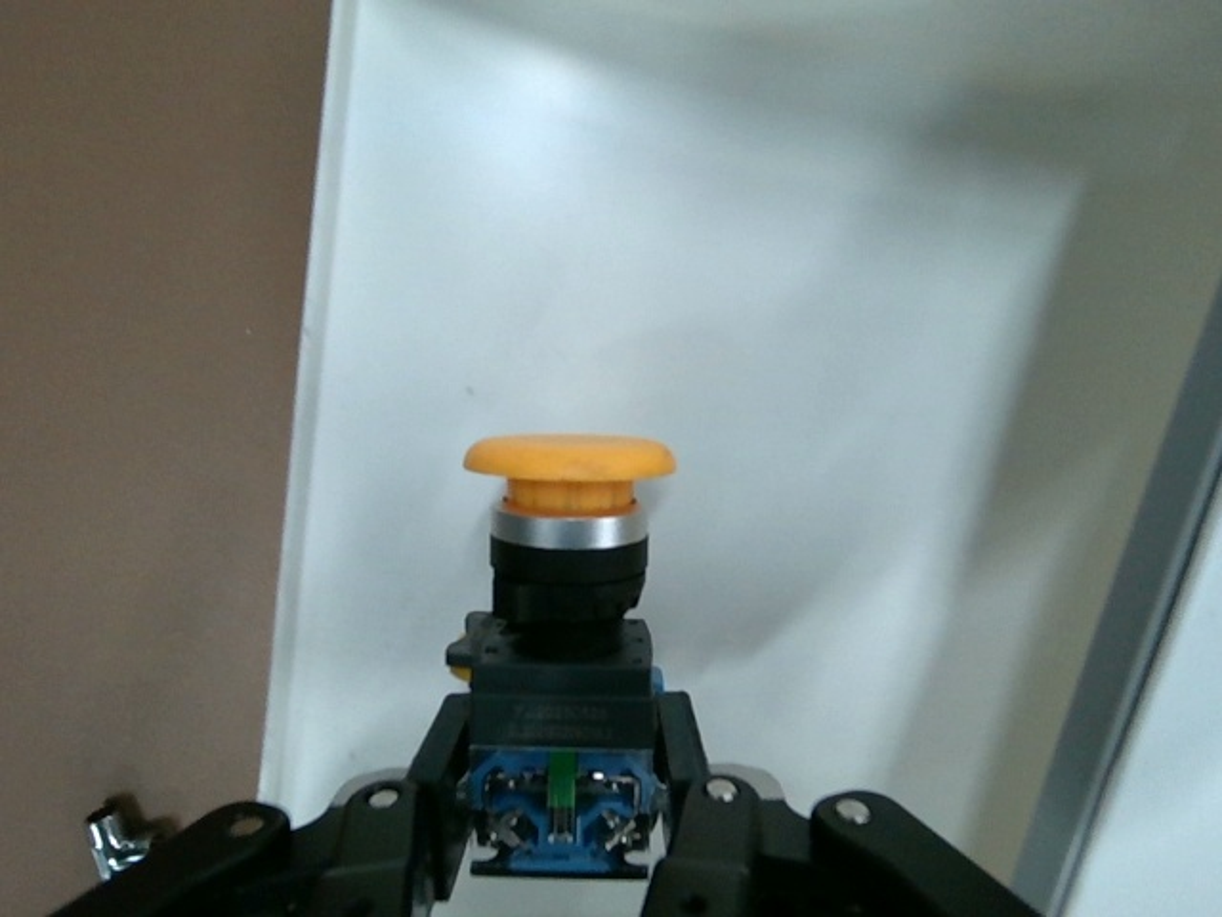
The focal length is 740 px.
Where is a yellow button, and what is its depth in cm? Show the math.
Location: (558, 472)
Opposite edges: (491, 474), (665, 474)
Span in pixels = 665 - 491 = 174 px
Physical span ≈ 3.0 cm
Distance from the camera = focal length · physical span / span in pixels = 740 · 3.0 / 174 = 12.8 cm
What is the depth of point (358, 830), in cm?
10.8
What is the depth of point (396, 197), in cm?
18.6
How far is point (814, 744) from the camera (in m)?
0.221
